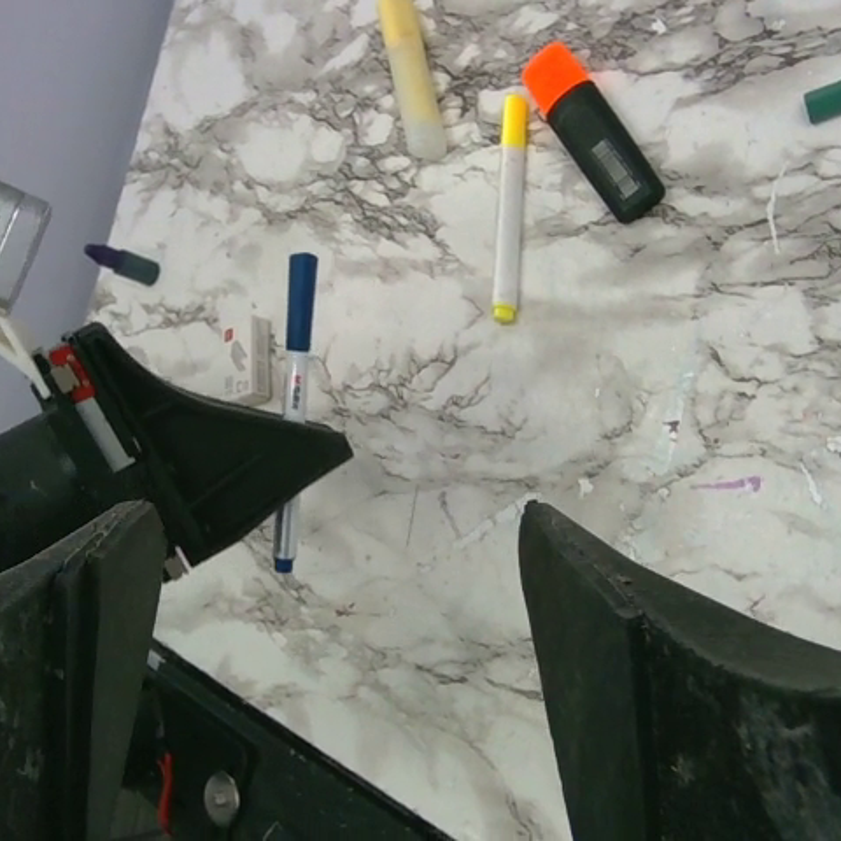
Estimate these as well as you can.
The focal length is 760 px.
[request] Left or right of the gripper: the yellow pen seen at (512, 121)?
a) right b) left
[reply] a
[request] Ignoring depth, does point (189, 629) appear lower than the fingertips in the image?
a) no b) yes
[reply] b
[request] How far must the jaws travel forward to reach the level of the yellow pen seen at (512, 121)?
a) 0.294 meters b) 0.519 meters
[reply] a
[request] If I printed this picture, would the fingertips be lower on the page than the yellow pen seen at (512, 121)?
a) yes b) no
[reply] a
